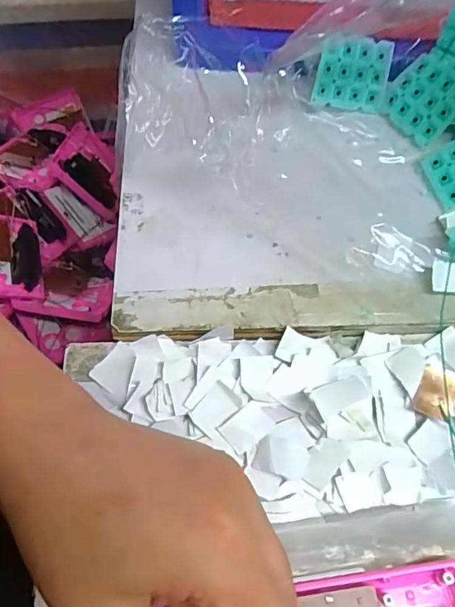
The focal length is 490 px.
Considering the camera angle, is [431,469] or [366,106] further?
[366,106]

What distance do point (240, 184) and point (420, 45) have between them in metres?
0.190

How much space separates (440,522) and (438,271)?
0.481 ft

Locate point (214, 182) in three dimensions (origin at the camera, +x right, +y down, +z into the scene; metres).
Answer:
(-0.010, -0.087, 0.351)

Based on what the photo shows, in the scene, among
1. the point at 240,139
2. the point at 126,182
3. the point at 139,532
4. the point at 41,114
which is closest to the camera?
the point at 139,532

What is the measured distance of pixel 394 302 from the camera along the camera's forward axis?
0.311m

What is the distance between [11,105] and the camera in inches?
41.41

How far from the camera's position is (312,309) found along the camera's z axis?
30.9 centimetres

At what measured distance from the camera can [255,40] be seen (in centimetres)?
39.1

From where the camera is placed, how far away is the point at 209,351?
0.300 meters

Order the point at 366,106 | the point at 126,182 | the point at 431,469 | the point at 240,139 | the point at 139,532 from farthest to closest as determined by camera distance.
the point at 366,106 > the point at 126,182 > the point at 240,139 > the point at 431,469 > the point at 139,532

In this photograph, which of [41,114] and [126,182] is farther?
[41,114]

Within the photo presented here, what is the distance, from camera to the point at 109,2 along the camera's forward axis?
0.876 meters

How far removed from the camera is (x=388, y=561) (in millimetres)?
222

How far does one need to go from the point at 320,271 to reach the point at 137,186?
0.482 feet

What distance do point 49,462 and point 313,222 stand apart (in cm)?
24.2

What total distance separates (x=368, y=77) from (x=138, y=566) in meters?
0.375

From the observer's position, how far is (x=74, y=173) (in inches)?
30.53

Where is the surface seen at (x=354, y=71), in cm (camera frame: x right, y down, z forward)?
(9.8, -17.8, 38.1)

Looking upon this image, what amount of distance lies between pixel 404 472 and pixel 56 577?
0.189 metres

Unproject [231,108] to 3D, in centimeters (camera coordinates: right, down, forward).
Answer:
(0.2, -12.0, 30.2)

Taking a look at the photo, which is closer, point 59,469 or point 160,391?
point 59,469

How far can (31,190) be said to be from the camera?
793mm
